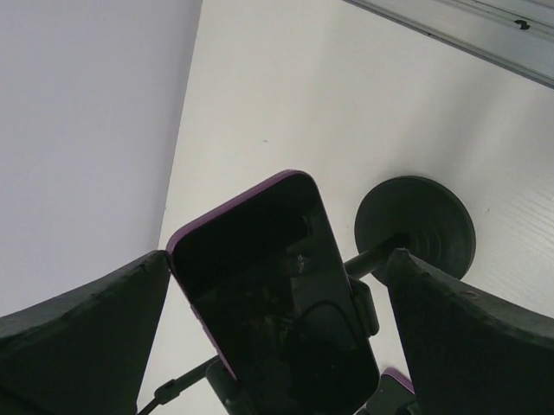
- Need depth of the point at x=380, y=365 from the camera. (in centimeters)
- 39.8 centimeters
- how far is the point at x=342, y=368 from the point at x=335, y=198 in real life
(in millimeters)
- 232 millimeters
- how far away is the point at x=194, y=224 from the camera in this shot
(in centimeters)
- 14.4 centimeters
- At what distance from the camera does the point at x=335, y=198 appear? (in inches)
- 15.6 inches
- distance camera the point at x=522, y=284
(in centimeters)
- 28.7 centimeters
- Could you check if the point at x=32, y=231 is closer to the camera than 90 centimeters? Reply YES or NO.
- YES
